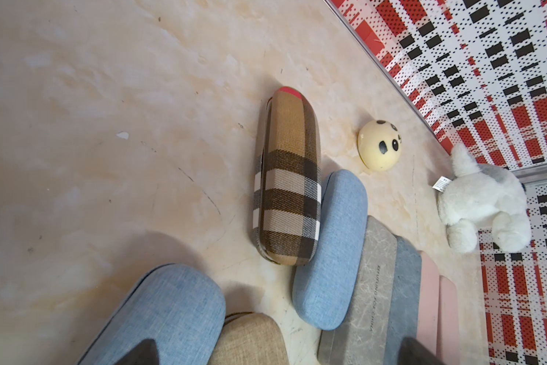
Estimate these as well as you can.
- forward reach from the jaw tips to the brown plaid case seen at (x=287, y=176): 135 millimeters
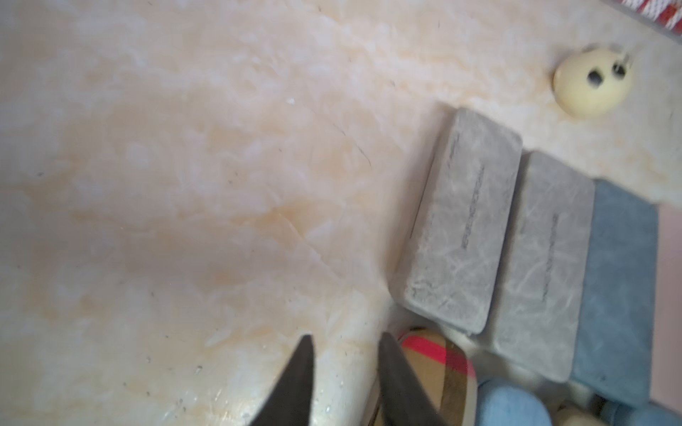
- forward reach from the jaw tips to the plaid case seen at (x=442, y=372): 26 millimeters
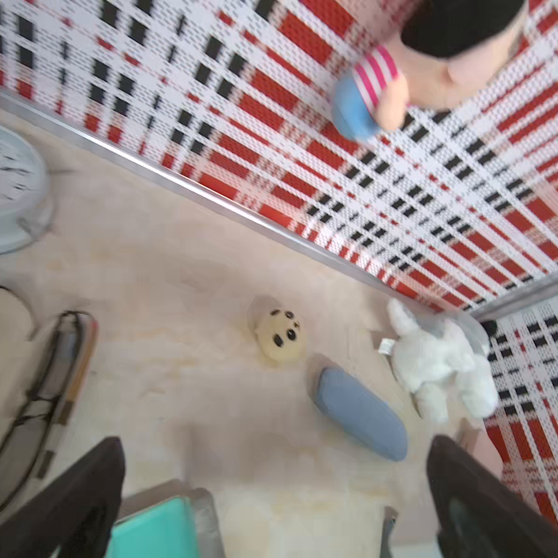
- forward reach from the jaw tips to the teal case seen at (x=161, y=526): 78 millimeters
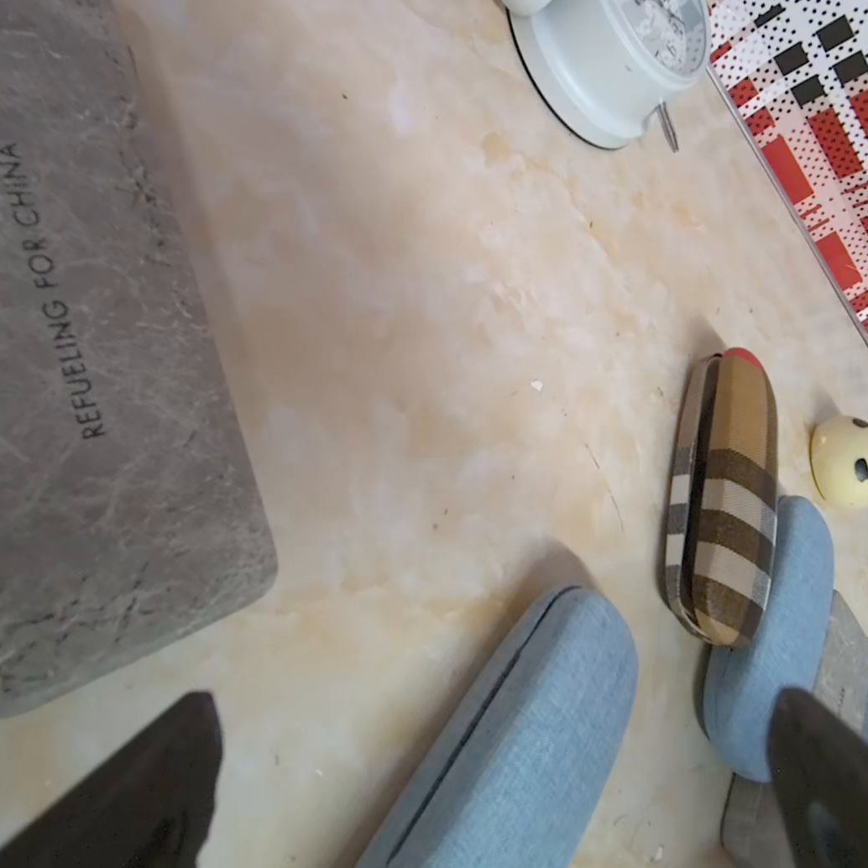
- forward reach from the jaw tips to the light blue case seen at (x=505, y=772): 55 millimeters
